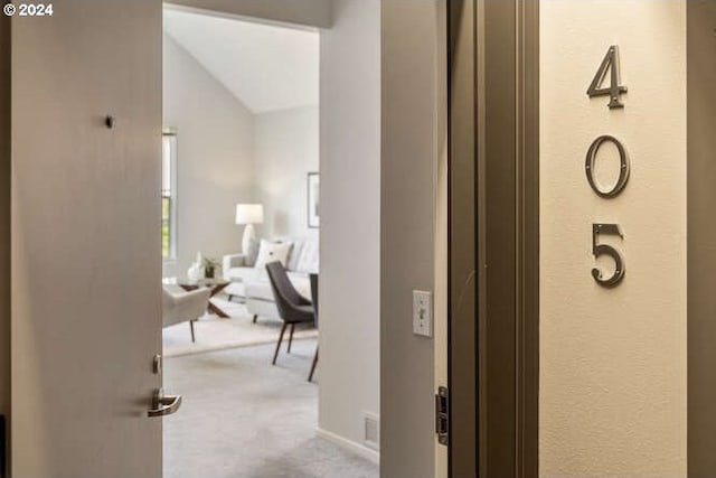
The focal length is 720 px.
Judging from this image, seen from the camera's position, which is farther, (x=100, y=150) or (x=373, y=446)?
(x=373, y=446)

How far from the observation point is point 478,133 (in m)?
1.40

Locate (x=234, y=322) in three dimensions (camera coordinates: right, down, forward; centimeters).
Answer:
(-143, 97, 830)

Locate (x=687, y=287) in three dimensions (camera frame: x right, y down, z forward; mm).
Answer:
(575, 84, 1249)

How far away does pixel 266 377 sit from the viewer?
5734 millimetres

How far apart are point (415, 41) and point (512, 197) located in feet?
1.76

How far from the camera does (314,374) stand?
582cm

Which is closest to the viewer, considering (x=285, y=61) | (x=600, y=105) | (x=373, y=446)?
(x=600, y=105)

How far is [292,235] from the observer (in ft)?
33.5

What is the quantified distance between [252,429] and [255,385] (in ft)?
3.50

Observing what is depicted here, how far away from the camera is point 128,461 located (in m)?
1.41

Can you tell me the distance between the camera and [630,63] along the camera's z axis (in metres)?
1.33

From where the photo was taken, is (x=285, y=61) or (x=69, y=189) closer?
(x=69, y=189)

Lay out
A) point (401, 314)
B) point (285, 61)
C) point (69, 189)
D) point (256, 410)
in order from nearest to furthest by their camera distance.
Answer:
point (69, 189), point (401, 314), point (256, 410), point (285, 61)

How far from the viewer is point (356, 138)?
3951 mm

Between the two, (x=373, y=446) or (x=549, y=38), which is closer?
(x=549, y=38)

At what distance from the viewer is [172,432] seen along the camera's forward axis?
4348 mm

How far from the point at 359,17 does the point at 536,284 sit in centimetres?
276

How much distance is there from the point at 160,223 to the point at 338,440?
9.35 feet

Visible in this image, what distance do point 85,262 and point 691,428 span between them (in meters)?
1.08

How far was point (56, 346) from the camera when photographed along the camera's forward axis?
108cm

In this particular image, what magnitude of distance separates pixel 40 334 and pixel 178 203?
9387 millimetres

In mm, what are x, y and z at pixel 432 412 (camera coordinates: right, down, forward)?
(176, 410, 1692)
